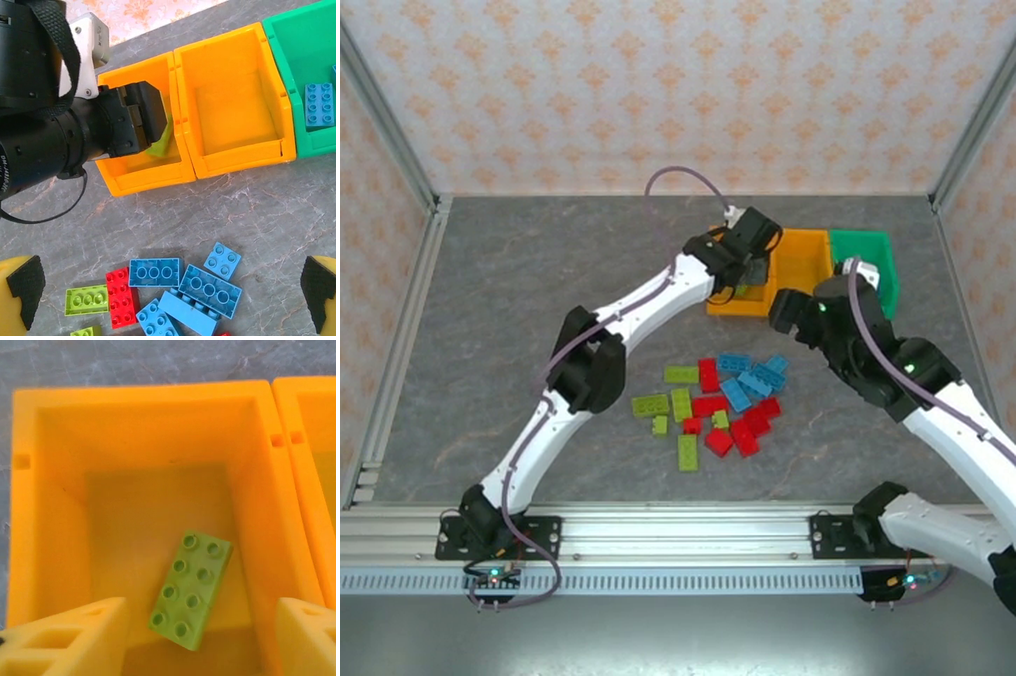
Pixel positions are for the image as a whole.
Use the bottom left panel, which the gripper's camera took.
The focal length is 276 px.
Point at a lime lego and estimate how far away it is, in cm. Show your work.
Pixel: (191, 588)
Edge pixels: (171, 640), (208, 534)
Apparent span = √((208 − 171)² + (640 − 534)²) = 112 px
Real span ≈ 6.2 cm
Distance from the camera = focal length × real span / apparent span = 276 × 6.2 / 112 = 15.3 cm
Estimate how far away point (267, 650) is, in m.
0.154
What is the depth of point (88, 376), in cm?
21.5
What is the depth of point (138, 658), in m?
0.164
